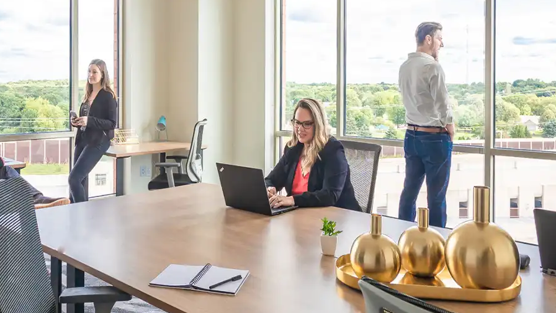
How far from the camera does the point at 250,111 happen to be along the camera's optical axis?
616cm

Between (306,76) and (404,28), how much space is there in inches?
47.9

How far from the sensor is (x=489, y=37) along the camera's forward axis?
15.0 ft

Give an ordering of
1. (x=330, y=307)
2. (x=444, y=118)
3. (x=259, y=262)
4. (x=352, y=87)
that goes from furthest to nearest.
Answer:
(x=352, y=87) > (x=444, y=118) > (x=259, y=262) > (x=330, y=307)

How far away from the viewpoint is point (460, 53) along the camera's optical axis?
474cm

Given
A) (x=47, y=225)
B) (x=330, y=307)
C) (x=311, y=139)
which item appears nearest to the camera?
(x=330, y=307)

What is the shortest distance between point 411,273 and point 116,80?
4.91 meters

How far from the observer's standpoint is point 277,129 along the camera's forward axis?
615 cm

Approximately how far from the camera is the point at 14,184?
1.51m

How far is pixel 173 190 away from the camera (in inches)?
117

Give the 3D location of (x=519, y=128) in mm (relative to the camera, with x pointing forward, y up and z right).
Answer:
(4524, 237, 1885)

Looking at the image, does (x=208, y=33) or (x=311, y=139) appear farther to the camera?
(x=208, y=33)

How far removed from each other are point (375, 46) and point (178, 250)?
151 inches

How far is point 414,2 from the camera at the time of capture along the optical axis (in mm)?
4985

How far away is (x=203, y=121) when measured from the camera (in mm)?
5343

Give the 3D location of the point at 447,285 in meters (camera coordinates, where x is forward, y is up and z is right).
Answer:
(1.54, -0.33, 0.44)

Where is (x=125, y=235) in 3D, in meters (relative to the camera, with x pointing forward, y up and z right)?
(2.09, -0.30, -0.59)

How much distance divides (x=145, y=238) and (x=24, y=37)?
3.82 meters

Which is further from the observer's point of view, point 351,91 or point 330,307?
point 351,91

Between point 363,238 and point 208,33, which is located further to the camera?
point 208,33

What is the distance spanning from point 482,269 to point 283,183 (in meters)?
1.72

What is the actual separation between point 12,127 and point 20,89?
1.22 feet

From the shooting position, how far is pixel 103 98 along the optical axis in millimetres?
4828
